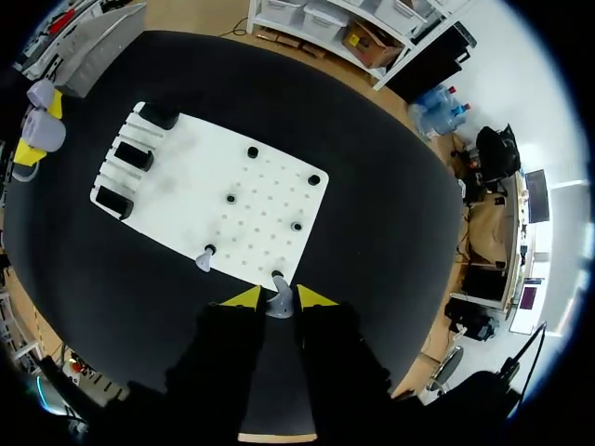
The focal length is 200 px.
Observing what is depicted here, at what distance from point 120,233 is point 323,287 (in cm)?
27.3

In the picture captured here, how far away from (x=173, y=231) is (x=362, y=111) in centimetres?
32.8

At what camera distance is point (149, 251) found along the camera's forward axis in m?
0.191

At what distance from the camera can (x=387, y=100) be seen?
1.253 m

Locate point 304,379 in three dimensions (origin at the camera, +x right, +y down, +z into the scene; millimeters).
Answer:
(28, 250, 224)

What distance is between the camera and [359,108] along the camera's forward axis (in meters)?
0.274

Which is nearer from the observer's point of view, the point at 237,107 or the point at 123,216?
the point at 123,216

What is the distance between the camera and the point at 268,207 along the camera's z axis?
0.224 meters

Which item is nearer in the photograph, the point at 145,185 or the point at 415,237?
the point at 145,185

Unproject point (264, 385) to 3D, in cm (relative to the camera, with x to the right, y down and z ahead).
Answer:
(-3.2, 25.0, 21.0)

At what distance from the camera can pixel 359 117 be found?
27.2cm

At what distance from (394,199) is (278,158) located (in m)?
0.191

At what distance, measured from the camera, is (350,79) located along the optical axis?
1192mm

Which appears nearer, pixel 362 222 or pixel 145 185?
pixel 145 185

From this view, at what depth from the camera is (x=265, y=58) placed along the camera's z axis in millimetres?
245

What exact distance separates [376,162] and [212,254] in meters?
0.261

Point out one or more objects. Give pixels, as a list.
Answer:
- earbud [278,305]

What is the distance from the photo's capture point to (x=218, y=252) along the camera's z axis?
8.18 inches
